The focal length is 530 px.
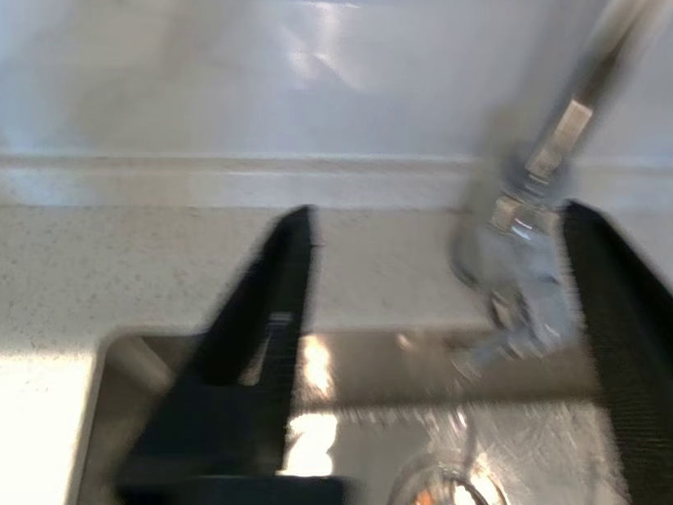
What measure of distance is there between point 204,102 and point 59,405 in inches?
8.31

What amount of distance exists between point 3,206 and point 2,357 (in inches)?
4.96

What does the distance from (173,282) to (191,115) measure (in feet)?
0.39

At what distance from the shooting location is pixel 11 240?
0.41 m

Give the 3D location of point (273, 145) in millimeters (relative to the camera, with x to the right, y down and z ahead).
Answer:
(-45, -78, 395)

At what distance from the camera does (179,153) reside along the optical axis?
0.40 m

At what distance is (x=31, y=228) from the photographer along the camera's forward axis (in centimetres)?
41.7

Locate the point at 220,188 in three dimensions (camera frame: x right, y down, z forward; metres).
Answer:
(-0.087, -0.049, 0.416)

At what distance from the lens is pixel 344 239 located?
0.41 metres

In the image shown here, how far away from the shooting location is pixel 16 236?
0.41m

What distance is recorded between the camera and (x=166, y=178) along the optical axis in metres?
0.41

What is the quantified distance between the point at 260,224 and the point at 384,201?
9.8 cm

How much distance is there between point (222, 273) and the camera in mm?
397

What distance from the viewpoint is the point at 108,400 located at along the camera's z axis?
13.74 inches

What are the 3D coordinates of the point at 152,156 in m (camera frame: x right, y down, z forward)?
(-0.132, -0.070, 0.401)

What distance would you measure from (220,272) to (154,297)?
4.7 cm

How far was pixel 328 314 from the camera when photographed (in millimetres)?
377
